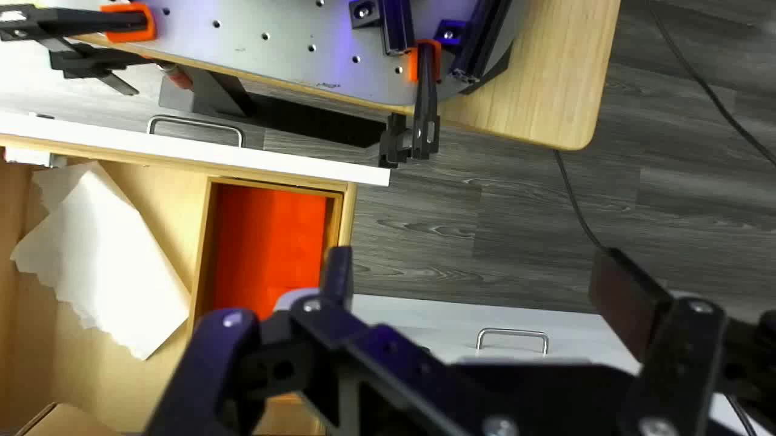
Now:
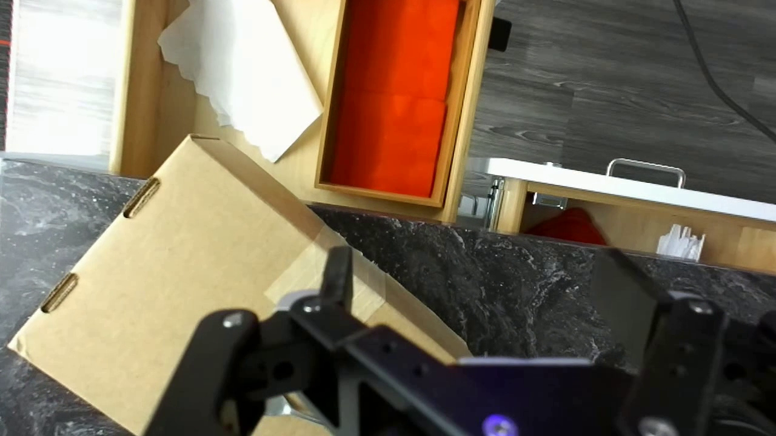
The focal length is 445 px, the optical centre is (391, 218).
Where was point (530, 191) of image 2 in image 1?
hidden
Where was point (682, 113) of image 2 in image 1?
[581, 203]
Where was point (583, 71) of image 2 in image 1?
[489, 168]
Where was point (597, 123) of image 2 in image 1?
[505, 215]
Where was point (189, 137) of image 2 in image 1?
out of view
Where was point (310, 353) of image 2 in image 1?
on the gripper
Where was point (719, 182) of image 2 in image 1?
hidden
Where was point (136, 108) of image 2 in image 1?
out of view
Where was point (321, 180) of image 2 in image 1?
hidden
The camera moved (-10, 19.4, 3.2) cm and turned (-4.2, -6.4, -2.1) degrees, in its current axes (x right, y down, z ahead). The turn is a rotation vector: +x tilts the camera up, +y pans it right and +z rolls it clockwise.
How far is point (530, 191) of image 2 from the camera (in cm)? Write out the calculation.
In image 1: hidden, so can't triangulate
Depth ≈ 52.3 cm
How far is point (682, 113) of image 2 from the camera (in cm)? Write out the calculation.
In image 1: (581, 203)
Lens distortion: small
Corrected for the turn = (581, 203) rotated by (4.2, 6.4, 2.1) degrees = (645, 177)
Parallax in y = 177 - 113 = 64 px
Pixels from centre = 177 - 218 = -41 px
Depth = (focal length · move down - pixels from centre · move ahead) / parallax = (445 · 19.4 - (-41) · 3.2) / 64 = (8633 - (-131.2)) / 64 = 8764.2 / 64 = 136.9 cm
